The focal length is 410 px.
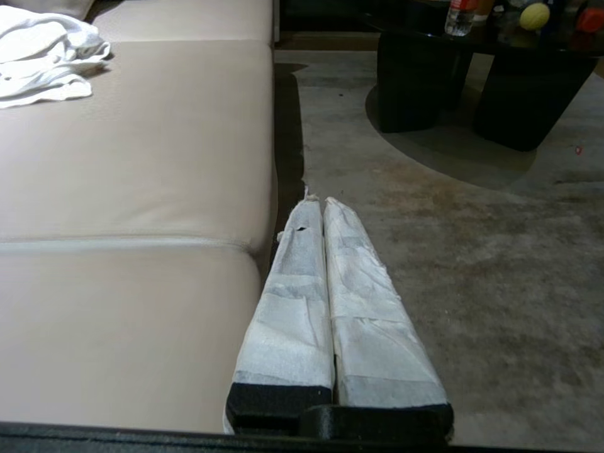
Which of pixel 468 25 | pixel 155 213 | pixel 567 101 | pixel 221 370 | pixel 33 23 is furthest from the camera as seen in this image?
pixel 567 101

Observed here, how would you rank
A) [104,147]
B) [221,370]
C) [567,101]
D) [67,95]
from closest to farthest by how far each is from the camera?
[221,370] → [104,147] → [67,95] → [567,101]

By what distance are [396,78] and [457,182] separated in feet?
1.34

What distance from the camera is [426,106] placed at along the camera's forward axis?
59.12 inches

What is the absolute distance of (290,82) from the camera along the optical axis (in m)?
1.90

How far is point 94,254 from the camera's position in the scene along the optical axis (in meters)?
0.43

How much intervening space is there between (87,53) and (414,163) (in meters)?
1.02

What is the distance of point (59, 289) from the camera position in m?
0.39

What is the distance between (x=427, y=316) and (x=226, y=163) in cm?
60.4

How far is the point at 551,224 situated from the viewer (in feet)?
3.90

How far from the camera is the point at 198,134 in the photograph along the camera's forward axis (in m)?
0.63

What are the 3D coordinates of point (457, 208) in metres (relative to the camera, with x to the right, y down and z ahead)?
(0.461, -0.053, 1.227)

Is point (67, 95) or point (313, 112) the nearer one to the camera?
point (67, 95)

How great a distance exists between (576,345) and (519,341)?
0.12 m

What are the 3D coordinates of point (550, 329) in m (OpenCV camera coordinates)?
(0.549, 0.230, 0.916)

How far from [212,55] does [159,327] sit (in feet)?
2.44

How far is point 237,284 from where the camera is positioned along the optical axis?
1.344 ft

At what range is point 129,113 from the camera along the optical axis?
666 mm

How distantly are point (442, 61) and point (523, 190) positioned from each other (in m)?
0.50

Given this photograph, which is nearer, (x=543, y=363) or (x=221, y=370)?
(x=221, y=370)

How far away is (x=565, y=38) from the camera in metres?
1.08

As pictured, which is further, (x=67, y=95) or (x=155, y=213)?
(x=67, y=95)

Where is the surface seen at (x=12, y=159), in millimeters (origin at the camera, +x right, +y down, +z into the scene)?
(-413, -96, 557)
